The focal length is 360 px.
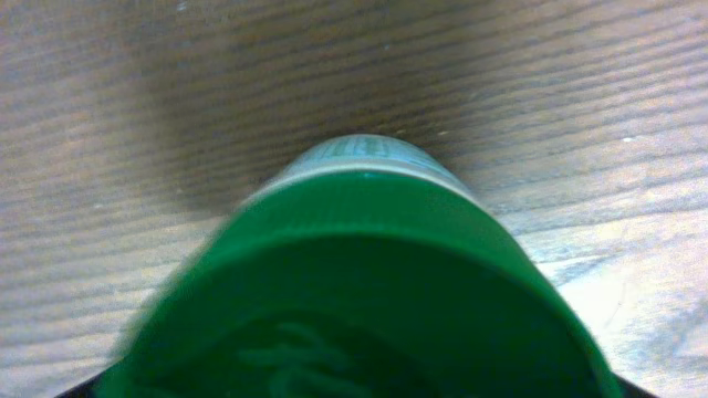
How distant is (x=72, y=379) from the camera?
0.479 ft

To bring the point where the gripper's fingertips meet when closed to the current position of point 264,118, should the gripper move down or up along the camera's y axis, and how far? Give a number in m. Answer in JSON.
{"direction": "up", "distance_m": 0.059}

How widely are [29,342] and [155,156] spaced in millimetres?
97

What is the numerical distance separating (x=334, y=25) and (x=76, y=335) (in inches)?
5.96

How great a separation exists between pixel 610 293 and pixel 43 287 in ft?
0.687

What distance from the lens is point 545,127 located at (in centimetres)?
11.3

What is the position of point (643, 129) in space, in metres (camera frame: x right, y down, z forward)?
(0.090, -0.022, 0.112)

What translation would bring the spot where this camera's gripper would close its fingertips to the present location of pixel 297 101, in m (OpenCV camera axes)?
(-0.018, -0.065, 0.018)

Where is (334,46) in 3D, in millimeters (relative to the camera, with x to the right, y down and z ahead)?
(-7, -46, 108)

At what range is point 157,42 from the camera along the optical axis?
109mm

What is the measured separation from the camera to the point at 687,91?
108 millimetres

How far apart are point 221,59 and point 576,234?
0.427 ft

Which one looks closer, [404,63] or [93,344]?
[404,63]

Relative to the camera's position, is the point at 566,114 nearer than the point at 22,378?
Yes

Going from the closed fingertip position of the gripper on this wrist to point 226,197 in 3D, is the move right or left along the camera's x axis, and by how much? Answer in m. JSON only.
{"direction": "left", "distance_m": 0.044}

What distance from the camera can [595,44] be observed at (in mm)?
106

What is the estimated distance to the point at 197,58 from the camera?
110 millimetres

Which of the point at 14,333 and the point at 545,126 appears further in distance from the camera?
the point at 14,333

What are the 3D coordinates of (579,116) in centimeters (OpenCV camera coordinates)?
(7.0, -2.6, 11.2)

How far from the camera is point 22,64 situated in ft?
0.369

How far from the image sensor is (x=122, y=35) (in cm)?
10.9

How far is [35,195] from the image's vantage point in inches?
4.89

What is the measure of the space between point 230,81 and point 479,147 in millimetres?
81

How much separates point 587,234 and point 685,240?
0.033 meters

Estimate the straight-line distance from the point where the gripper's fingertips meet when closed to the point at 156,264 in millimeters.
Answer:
81
